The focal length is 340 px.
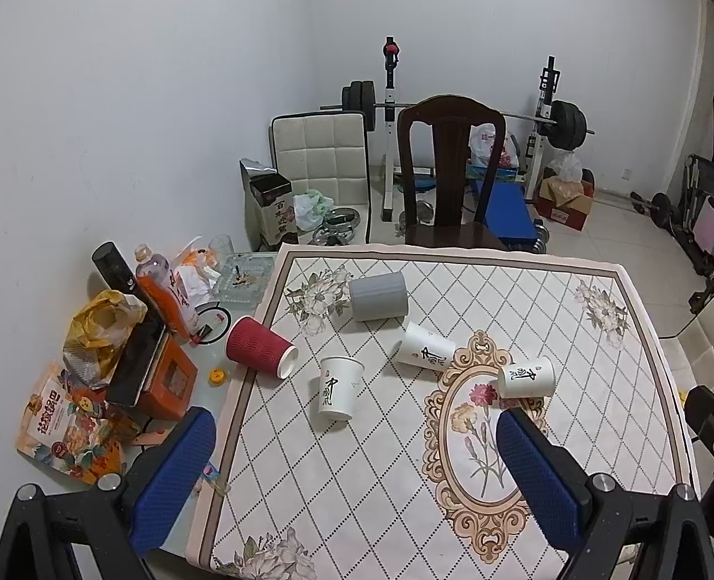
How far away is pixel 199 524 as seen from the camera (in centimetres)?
39.4

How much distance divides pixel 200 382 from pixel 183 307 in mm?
151

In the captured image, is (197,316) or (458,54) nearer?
(197,316)

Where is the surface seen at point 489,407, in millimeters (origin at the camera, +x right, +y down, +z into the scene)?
(218, 190, 511)

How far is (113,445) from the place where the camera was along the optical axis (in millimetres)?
435

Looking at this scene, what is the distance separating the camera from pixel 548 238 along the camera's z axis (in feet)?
5.944

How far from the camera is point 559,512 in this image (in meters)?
0.066

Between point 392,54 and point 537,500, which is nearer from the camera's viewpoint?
point 537,500

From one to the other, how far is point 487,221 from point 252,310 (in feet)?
4.556

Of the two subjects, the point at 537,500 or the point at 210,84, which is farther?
the point at 210,84

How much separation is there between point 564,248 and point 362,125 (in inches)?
57.38

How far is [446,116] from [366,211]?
0.525 m

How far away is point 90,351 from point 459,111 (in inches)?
50.93

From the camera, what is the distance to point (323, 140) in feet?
4.332

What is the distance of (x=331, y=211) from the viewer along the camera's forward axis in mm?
1398

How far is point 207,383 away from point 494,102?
2.290 metres

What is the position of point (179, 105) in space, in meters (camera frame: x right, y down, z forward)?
(-0.450, -0.480, 0.697)

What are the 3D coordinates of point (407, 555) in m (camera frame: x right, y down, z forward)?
(0.070, 0.362, 0.361)

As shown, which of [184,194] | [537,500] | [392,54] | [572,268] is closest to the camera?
[537,500]

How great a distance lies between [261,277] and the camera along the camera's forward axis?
745 millimetres

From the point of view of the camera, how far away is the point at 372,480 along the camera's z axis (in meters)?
0.445

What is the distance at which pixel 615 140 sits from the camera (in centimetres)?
189.1

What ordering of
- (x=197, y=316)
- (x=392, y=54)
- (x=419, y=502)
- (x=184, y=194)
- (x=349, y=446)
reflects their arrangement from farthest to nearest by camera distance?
(x=392, y=54)
(x=184, y=194)
(x=197, y=316)
(x=349, y=446)
(x=419, y=502)
